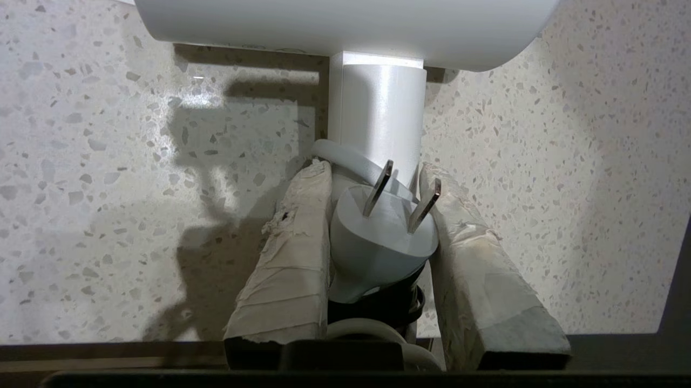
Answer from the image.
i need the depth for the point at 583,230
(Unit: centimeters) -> Approx. 21.1 centimeters.
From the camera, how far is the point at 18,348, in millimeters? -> Approx. 127 millimeters.
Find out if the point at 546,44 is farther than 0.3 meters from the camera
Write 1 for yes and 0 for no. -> 0
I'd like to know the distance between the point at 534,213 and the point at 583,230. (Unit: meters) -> Approx. 0.041 meters.
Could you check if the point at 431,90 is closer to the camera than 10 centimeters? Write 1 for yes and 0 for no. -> 0
